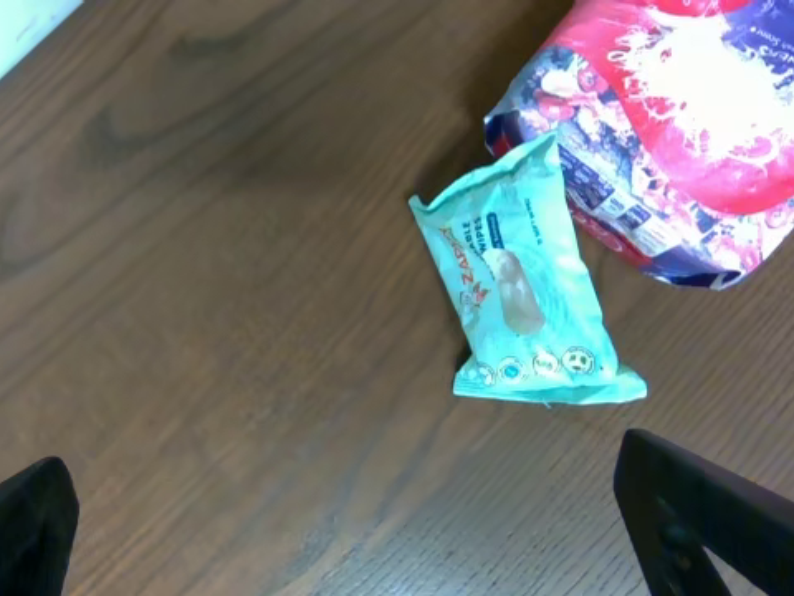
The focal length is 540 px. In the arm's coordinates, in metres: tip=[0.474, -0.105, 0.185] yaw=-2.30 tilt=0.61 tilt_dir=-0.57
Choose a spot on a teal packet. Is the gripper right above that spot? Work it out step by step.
Teal packet: pixel (497, 224)
Spot straight below the gripper: (370, 423)
Offset right in the picture ≈ 0.062 m
Offset up in the picture ≈ 0.094 m
Picture right, in the arm's axes = (cos(yaw), sin(yaw)) = (cos(-2.30), sin(-2.30)) = (-0.666, -0.746)
Picture up, in the arm's axes = (-sin(yaw), cos(yaw)) = (0.746, -0.666)
Move = offset right · picture right + offset up · picture up = 0.062 · (-0.666, -0.746) + 0.094 · (0.746, -0.666) = (0.029, -0.109) m
New position = tip + move = (0.474, -0.105) + (0.029, -0.109) = (0.503, -0.214) m
Length of the move = √(0.029² + (-0.109)²) = 0.113 m
Lined up (within 0.02 m)? 0.113 ≥ 0.02, so no
